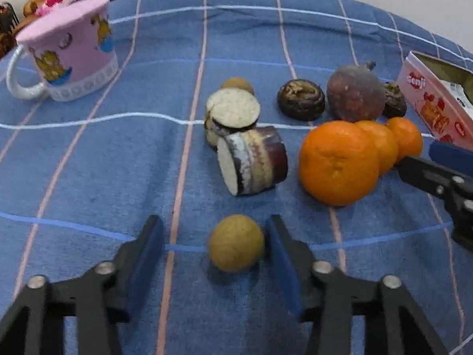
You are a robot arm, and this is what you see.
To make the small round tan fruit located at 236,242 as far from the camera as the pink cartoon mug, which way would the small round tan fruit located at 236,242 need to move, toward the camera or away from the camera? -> Away from the camera.
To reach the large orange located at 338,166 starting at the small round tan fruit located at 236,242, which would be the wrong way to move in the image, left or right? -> Left.
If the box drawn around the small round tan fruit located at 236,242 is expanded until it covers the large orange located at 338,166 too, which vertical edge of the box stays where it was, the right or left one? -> Left.
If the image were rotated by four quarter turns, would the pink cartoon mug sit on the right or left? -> Left.
